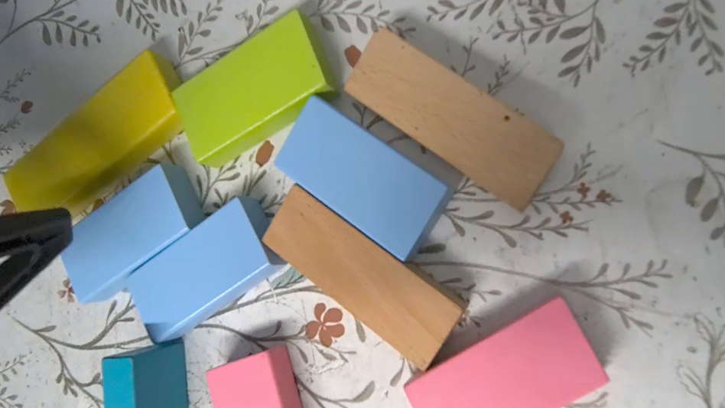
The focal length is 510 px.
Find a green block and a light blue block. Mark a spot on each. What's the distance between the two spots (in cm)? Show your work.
Green block: at (245, 97), depth: about 19.6 cm
Light blue block: at (347, 168), depth: about 18.4 cm
Offset in the image plane: about 4.8 cm
Depth offset = 19.6 - 18.4 = 1.2 cm
Total distance = sqrt(offset in the image plane^2 + depth offset^2) = sqrt(4.8^2 + 1.2^2) = 4.9 cm
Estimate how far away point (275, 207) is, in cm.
20.9
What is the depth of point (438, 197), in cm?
17.4
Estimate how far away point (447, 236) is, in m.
0.189
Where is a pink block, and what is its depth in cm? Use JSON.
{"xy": [531, 369], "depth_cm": 16.5}
